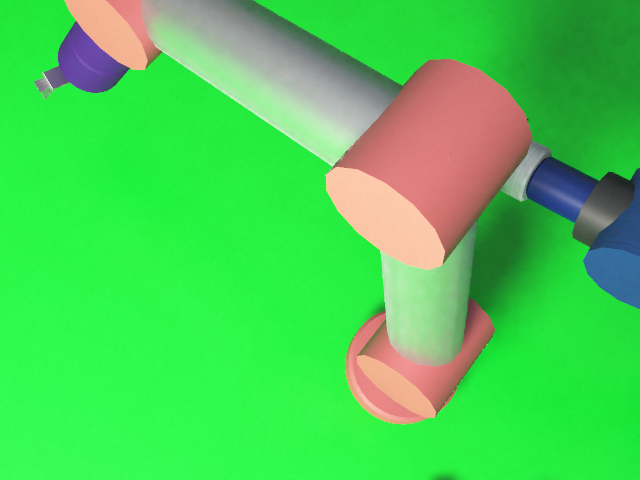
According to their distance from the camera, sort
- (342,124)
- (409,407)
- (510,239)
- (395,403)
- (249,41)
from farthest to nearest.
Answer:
(510,239) → (395,403) → (409,407) → (249,41) → (342,124)

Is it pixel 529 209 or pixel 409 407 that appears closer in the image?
pixel 409 407

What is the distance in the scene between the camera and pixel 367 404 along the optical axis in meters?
1.022

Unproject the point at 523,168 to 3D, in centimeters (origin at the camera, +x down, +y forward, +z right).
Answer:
(-7.3, 89.4, 20.9)

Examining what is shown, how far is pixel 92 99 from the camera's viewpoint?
1.134 meters

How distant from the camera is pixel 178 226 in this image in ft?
3.589

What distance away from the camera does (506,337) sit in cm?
110.3

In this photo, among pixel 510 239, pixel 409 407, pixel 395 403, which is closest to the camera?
pixel 409 407

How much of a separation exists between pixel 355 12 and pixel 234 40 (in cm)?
56.0

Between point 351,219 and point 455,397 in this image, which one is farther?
point 455,397

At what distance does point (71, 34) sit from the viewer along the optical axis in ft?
3.013

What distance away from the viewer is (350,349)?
1040 millimetres

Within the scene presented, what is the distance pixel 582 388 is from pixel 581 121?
1.230 ft

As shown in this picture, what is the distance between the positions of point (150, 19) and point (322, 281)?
43.8 cm

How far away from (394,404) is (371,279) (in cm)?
16.6

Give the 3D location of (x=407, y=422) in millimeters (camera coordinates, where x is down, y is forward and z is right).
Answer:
(215, 1029, 103)

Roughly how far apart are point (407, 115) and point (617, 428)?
0.657 metres

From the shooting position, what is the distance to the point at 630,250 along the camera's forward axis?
807mm

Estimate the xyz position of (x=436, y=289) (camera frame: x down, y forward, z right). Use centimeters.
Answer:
(4.2, 73.2, 9.8)

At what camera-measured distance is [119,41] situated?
0.810 metres

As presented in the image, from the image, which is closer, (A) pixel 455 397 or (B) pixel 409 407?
(B) pixel 409 407

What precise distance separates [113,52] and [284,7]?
0.427 metres

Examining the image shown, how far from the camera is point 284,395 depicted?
1.044 m
